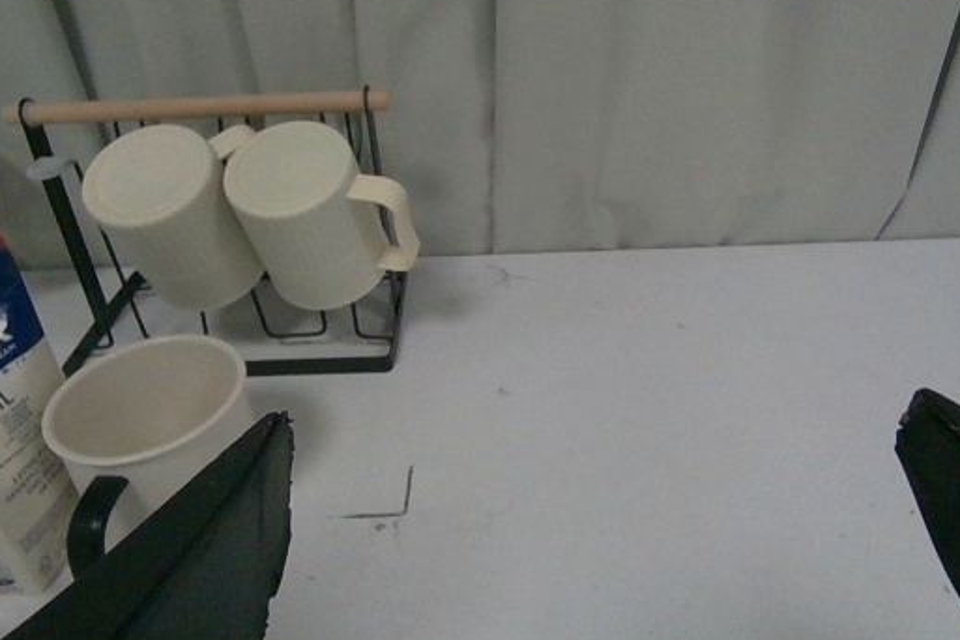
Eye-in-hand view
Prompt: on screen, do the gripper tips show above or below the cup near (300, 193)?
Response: below

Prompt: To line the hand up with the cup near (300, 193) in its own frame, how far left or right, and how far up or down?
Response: 0.124m left; 0.111m down

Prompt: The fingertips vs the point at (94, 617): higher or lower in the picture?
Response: higher

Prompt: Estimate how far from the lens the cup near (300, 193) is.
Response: 0.416m

